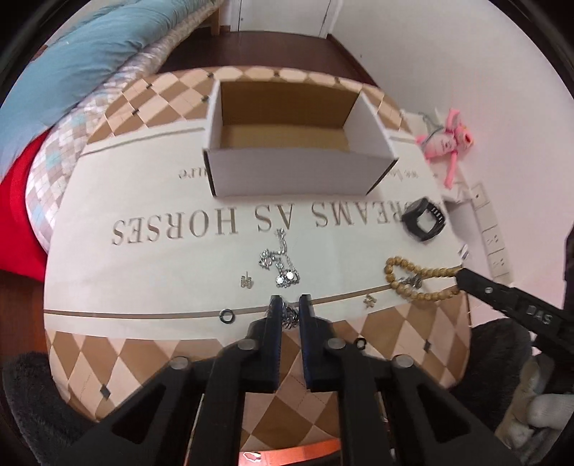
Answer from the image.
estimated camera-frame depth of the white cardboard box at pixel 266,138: 0.25 meters
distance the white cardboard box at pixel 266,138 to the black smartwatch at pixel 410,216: 0.20 meters
